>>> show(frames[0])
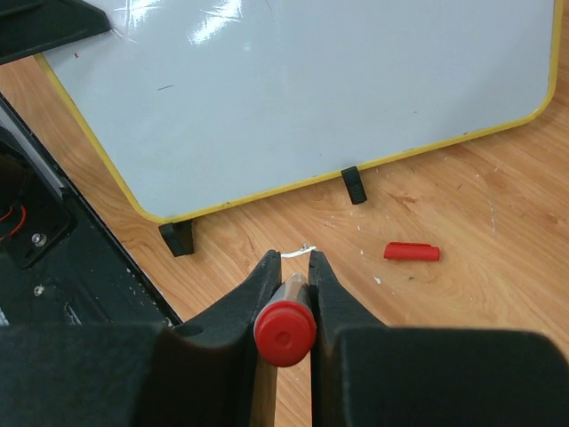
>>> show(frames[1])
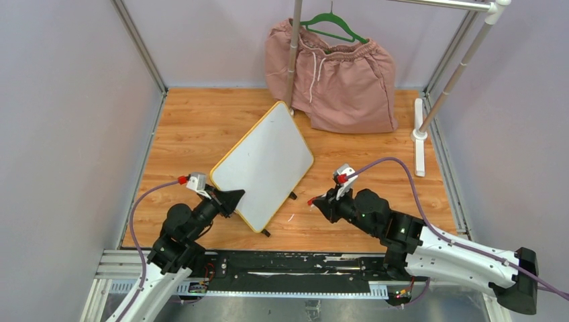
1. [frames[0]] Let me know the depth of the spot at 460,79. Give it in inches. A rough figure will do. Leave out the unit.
11
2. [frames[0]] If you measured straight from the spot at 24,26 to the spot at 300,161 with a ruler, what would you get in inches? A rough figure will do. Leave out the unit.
8
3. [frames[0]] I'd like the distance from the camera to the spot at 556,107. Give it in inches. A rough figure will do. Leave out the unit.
12
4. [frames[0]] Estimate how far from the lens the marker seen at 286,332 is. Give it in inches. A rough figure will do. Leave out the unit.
3
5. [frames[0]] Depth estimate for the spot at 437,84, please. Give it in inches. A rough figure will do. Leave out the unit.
11
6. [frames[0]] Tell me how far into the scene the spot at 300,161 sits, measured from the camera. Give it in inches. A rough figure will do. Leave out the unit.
12
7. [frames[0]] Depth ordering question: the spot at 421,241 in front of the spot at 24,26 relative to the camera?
No
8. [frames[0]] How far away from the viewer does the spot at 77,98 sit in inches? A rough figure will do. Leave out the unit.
11
